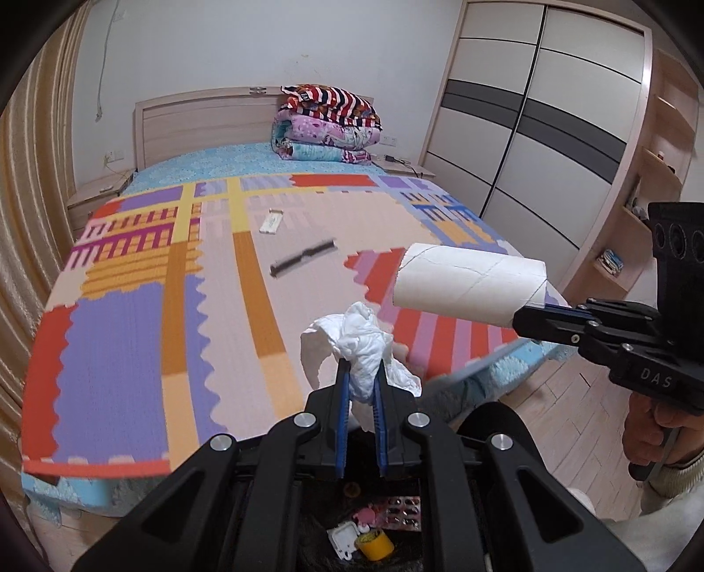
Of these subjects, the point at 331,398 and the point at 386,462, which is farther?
the point at 331,398

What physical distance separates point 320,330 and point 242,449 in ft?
0.232

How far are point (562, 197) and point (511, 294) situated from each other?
70.73 inches

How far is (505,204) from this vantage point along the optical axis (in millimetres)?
1696

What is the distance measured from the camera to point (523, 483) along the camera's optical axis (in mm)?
52

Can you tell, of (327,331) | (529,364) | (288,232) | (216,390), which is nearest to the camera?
(327,331)

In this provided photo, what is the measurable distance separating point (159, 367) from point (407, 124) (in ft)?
8.301

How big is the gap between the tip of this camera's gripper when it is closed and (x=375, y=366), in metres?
0.025

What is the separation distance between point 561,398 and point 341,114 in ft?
7.143

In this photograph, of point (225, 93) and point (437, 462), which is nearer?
point (437, 462)

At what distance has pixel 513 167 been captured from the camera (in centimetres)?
154.8

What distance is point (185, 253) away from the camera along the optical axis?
282 millimetres

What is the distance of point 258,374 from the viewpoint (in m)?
0.202

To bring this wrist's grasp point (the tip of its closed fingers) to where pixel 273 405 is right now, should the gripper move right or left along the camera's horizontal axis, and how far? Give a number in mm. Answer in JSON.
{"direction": "left", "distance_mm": 64}

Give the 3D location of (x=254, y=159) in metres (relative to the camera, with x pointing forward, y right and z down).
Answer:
(1.396, -0.641, -0.866)

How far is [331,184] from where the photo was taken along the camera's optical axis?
50.5 cm

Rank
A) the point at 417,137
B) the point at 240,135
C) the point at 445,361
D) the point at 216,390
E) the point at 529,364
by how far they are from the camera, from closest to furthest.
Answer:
the point at 216,390 < the point at 445,361 < the point at 529,364 < the point at 240,135 < the point at 417,137

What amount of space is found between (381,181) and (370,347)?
0.548 meters

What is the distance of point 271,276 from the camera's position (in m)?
0.285

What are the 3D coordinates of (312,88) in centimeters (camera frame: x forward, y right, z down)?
(124.5, -28.5, -129.0)

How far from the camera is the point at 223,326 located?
0.227 metres

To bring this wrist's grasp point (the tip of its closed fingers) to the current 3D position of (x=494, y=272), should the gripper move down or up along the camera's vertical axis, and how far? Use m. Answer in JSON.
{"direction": "up", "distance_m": 0.052}

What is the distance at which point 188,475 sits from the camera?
0.049 meters

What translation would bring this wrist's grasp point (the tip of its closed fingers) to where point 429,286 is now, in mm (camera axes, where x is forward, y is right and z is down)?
(39, 45, -44)

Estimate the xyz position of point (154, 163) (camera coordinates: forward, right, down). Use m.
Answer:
(1.329, -1.474, -0.992)

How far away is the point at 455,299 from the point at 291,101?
1.662 m

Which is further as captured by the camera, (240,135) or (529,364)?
(240,135)
